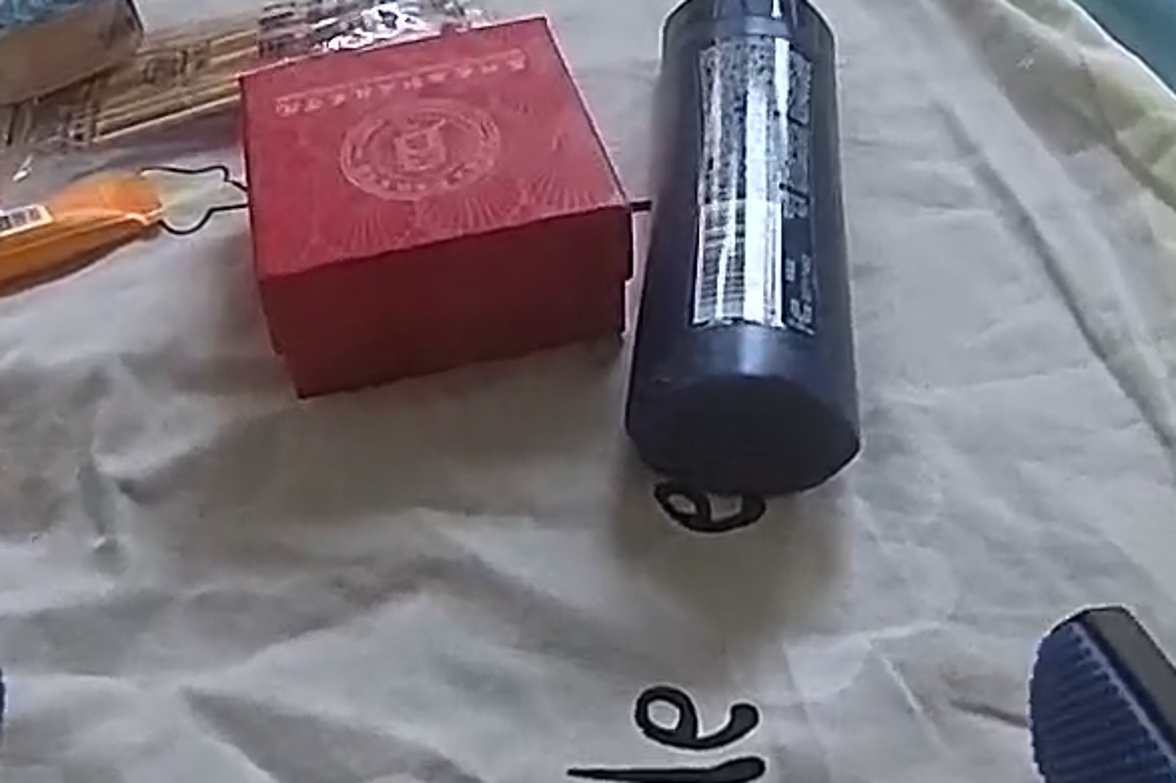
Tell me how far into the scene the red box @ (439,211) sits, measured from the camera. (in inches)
It's roughly 8.9 inches from the lens.
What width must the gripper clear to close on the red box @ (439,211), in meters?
Just about 0.068 meters.
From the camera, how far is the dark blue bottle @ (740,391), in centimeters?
The camera is 20.7 centimeters from the dark blue bottle @ (740,391).
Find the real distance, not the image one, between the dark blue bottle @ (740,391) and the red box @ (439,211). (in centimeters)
Best guess: 6.4 centimeters.
